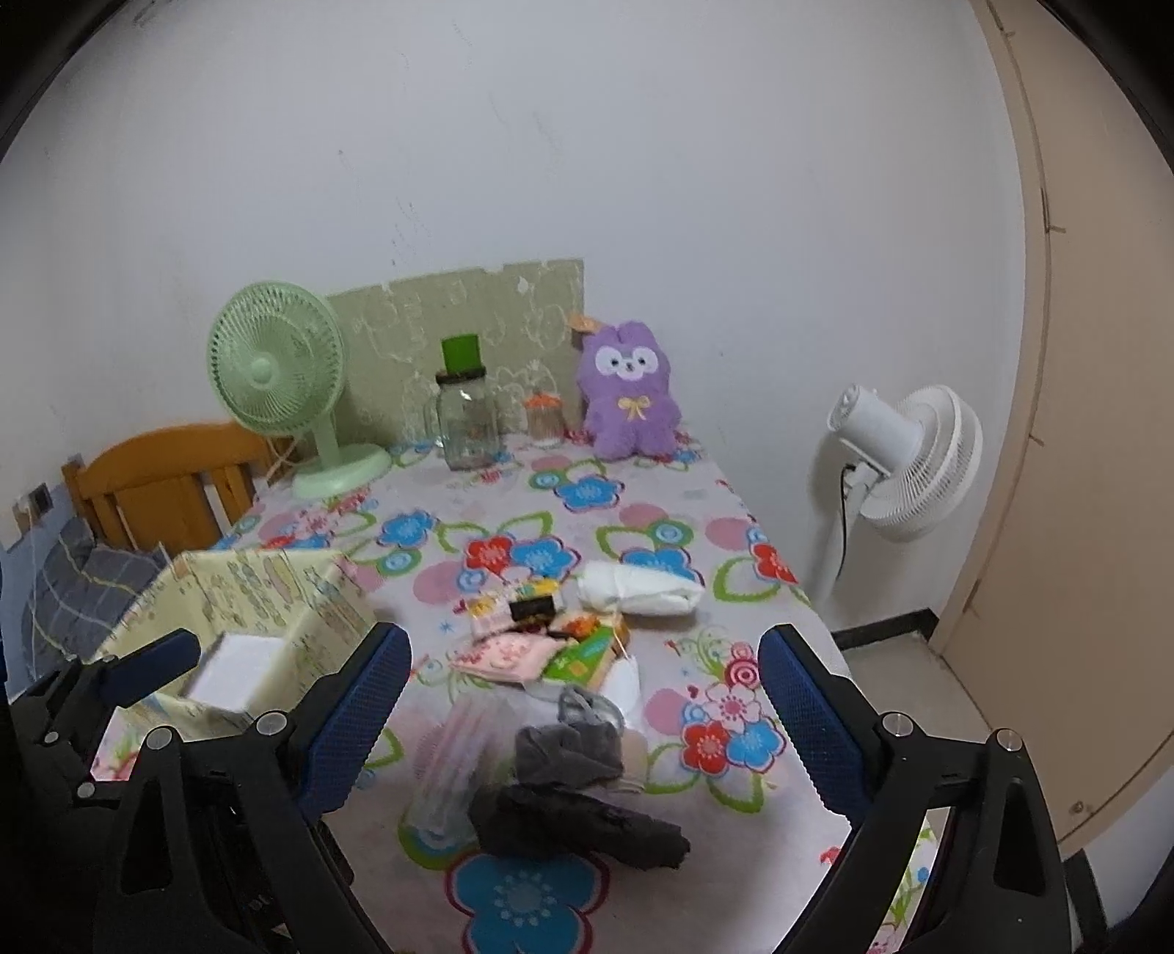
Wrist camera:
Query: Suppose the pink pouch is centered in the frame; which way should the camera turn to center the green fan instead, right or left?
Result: Left
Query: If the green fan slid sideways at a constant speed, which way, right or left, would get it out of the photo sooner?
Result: Left
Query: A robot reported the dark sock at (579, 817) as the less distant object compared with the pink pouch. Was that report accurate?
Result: Yes
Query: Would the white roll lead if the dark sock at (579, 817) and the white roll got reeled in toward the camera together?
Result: No
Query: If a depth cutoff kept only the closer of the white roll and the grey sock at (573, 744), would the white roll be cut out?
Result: Yes
